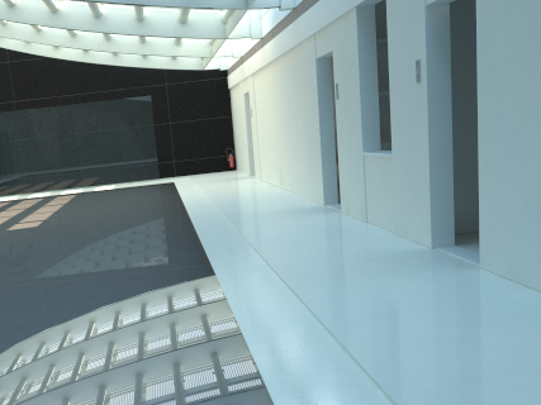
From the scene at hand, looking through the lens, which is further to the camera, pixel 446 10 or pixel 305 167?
pixel 305 167

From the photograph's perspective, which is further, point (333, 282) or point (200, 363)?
point (333, 282)

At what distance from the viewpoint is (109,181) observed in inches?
1493

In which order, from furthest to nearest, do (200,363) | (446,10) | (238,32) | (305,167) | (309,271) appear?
1. (238,32)
2. (305,167)
3. (446,10)
4. (309,271)
5. (200,363)

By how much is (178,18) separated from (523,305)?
19.7 meters

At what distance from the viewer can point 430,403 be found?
5396mm

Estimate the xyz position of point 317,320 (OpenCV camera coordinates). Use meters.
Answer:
(0.35, 0.84, 8.12)

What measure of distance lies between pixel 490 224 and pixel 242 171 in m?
27.7

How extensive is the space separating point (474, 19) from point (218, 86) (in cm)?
2715

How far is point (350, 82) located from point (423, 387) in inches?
412

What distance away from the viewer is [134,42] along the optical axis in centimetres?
3257

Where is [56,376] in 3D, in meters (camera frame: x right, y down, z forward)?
(-1.38, 1.08, 7.08)

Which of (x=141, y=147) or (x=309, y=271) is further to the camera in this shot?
(x=141, y=147)

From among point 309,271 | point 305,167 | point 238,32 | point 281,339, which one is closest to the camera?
point 281,339

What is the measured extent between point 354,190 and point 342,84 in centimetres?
149

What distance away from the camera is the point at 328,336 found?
7.49 metres

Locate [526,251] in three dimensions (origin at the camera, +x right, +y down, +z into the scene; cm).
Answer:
(191, 38, 868)

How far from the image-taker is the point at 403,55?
12.6 meters

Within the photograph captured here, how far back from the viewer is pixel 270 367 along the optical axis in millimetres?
6742

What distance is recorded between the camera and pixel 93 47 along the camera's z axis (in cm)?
3246

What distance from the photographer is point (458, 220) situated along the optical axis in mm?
12773

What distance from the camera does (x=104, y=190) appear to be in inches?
1406

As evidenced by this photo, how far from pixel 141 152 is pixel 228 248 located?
24.4m
